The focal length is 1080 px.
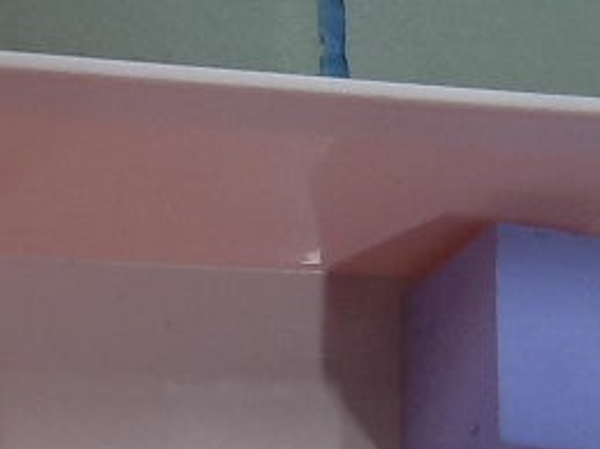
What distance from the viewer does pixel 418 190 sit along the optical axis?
0.992ft

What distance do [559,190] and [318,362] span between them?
0.086 metres

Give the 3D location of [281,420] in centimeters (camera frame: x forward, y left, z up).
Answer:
(32.7, 0.5, -5.9)

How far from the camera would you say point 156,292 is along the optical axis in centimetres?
33.0

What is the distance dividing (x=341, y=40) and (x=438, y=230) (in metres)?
0.091

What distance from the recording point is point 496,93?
0.267m

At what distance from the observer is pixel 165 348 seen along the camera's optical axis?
1.064 ft

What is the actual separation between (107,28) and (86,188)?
9.2 cm

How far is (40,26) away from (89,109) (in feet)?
0.379

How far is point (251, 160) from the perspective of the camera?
0.917 feet

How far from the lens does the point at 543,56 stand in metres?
0.408

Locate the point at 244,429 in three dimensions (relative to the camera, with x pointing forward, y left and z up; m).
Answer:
(0.322, 0.016, -0.062)

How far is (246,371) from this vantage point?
329 mm

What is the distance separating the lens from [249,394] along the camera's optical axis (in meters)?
0.327

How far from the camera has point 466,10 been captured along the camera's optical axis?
406mm

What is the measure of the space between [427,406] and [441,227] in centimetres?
5.2

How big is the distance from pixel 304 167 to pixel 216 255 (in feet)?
0.194

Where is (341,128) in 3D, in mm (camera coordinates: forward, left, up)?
(268, -10, 23)
